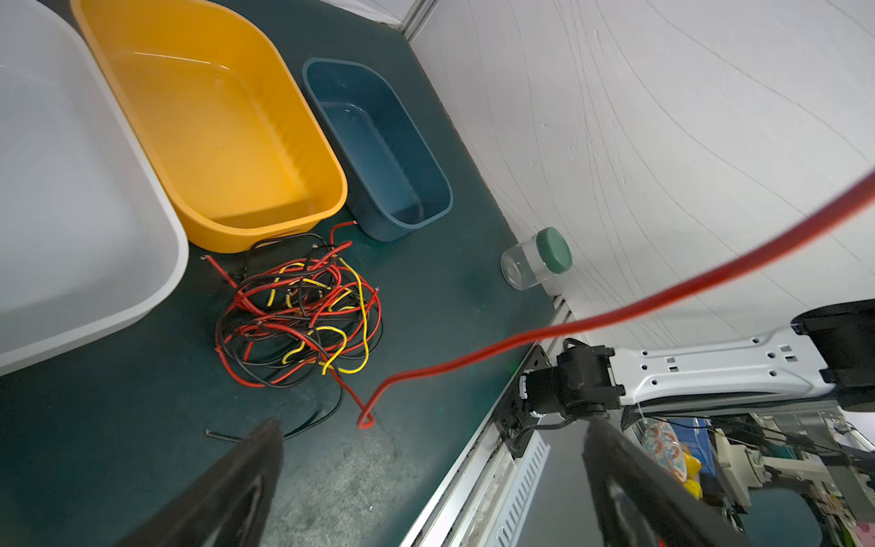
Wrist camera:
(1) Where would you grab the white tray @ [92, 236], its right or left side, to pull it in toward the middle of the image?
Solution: right
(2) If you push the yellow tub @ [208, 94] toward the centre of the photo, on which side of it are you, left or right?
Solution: left
